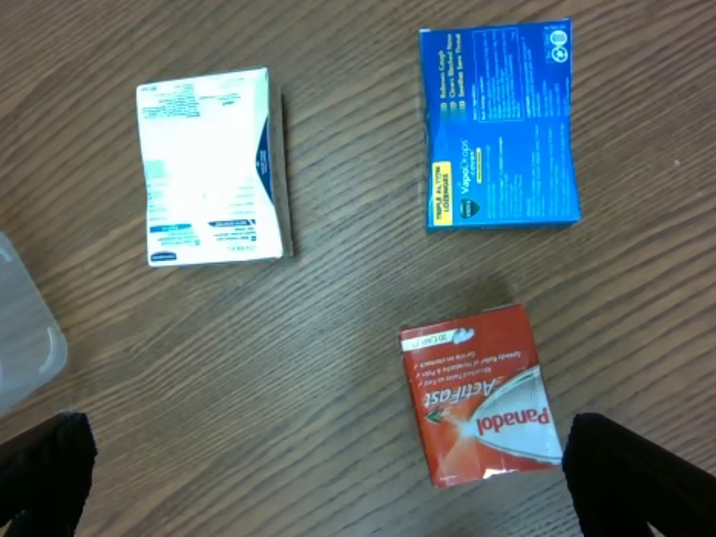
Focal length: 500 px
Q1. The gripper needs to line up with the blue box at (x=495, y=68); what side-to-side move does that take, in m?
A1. 0.094m to the right

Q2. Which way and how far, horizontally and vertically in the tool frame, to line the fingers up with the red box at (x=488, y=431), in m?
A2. 0.089m to the right, 0.125m down

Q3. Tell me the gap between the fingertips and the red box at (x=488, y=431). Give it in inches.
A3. 8.0in

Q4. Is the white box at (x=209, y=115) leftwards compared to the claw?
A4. yes

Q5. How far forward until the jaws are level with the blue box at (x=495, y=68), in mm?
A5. 221mm

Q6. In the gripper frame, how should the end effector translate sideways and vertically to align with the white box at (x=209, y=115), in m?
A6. 0.067m to the left, 0.027m up

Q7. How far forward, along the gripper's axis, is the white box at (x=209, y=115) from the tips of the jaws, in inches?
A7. 8.8in

